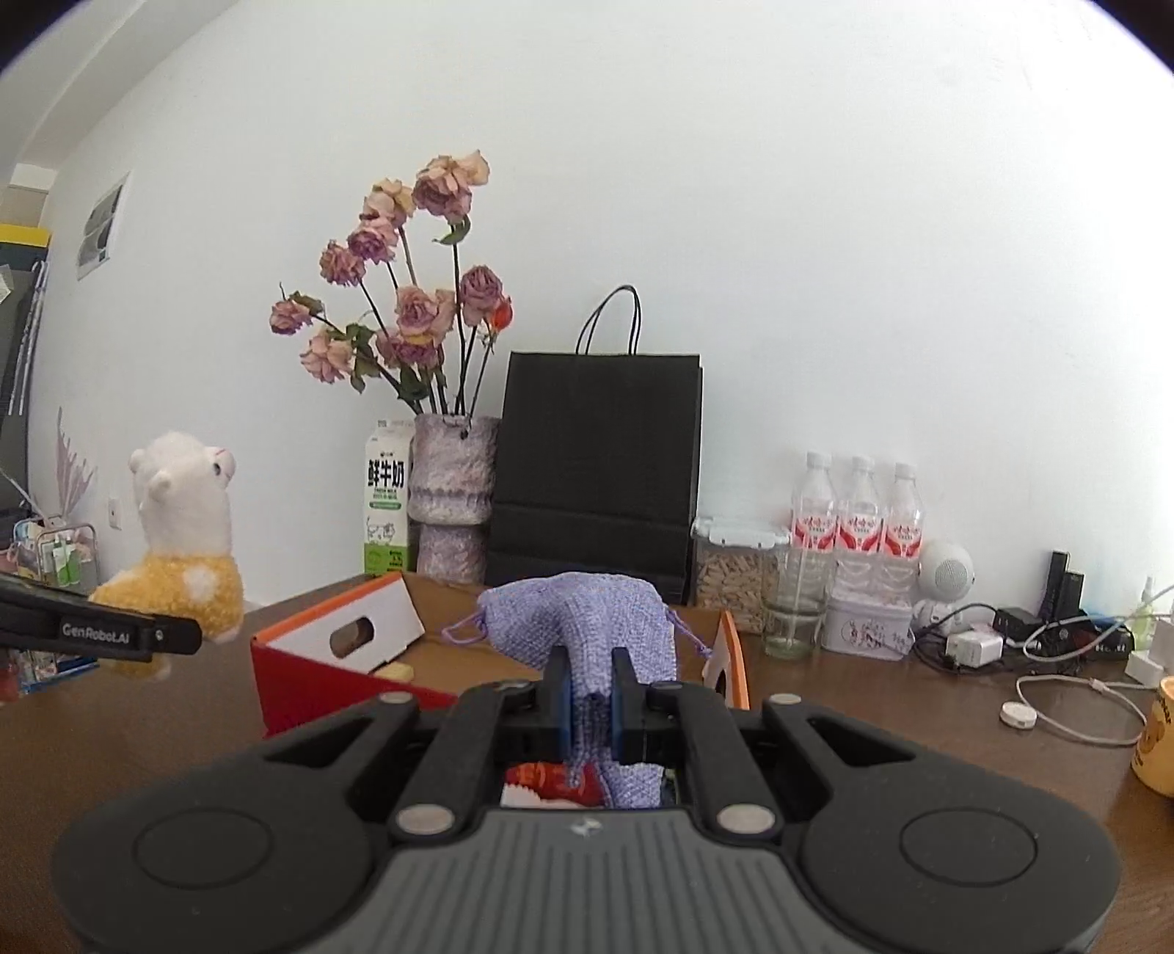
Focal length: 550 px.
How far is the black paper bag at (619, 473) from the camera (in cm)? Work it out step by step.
True span ≈ 25.5 cm
Endpoints: (494, 465), (698, 479)
Apparent span = sqrt((698 - 494)^2 + (479 - 465)^2) = 204 px
Depth = focal length * true span / apparent span = 550 * 25.5 / 204 = 68.8 cm
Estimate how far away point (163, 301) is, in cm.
101.1
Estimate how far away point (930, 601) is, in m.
0.612
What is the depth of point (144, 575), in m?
0.206
